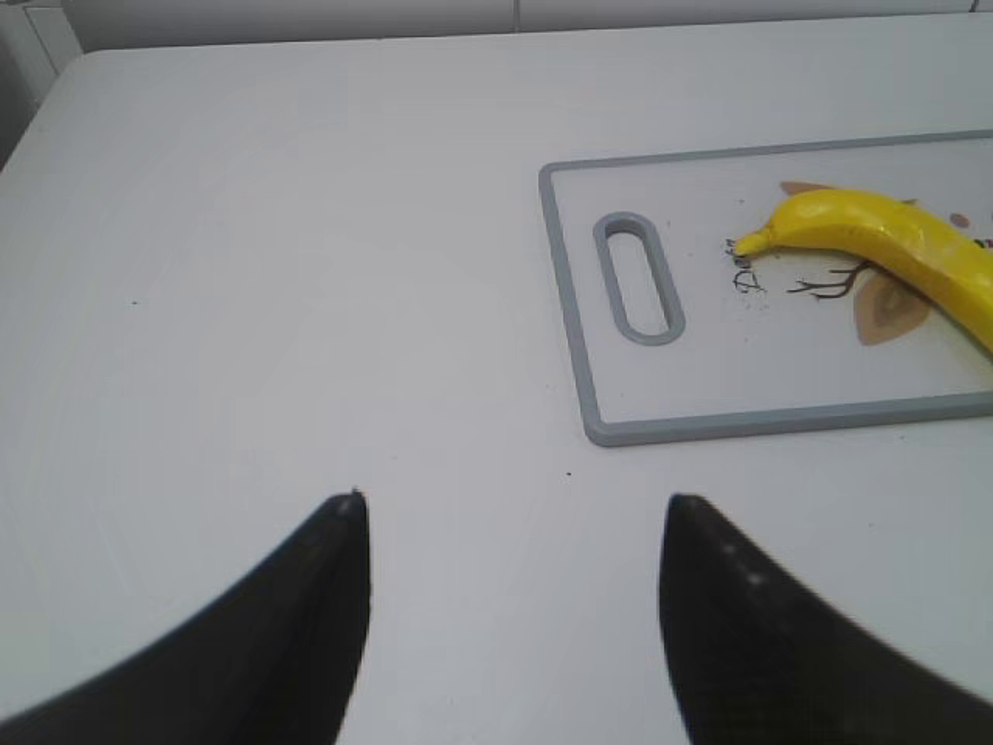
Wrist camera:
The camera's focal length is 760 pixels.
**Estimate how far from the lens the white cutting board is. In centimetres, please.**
42.0

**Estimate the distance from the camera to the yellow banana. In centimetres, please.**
42.9

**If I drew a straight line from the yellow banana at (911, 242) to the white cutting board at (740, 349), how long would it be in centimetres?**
11.4

